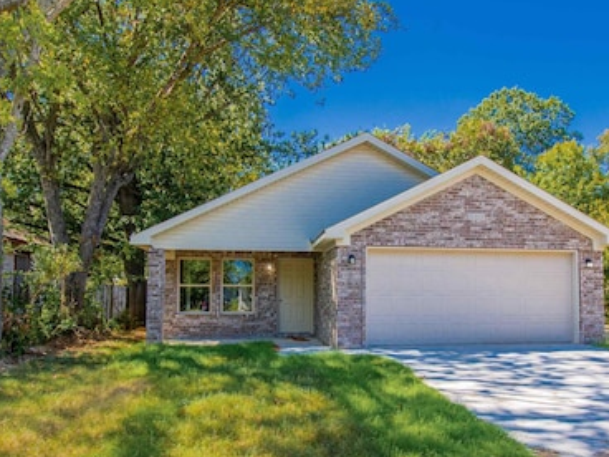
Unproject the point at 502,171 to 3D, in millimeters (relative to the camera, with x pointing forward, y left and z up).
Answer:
(13369, -4458, 1283)

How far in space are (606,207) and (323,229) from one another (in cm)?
2099

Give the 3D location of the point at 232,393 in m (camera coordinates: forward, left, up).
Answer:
(7.04, 0.83, -1.93)

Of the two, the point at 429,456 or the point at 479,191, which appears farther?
the point at 479,191

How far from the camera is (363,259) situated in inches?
514

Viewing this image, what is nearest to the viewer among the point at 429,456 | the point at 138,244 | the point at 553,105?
the point at 429,456

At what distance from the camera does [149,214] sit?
66.6 ft

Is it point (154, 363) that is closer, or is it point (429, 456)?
point (429, 456)

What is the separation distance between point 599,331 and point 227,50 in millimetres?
11855

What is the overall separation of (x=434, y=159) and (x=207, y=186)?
645 inches

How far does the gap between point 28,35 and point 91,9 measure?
5.68 m

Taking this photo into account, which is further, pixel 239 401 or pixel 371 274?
pixel 371 274

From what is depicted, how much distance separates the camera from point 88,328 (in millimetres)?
17020

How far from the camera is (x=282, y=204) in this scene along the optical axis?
1598 centimetres

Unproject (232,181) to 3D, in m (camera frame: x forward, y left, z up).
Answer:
(22.32, 2.59, 1.70)

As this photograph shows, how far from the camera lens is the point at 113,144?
1648 centimetres

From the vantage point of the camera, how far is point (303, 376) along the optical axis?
8.34m

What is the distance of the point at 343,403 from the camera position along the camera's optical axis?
6.59 meters

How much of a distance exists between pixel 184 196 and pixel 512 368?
13.8 m

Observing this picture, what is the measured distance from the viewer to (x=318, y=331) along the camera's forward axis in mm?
16108

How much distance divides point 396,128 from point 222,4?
2021cm

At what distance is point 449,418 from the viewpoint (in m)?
5.94

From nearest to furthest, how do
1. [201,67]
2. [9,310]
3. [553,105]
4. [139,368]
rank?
1. [139,368]
2. [9,310]
3. [201,67]
4. [553,105]
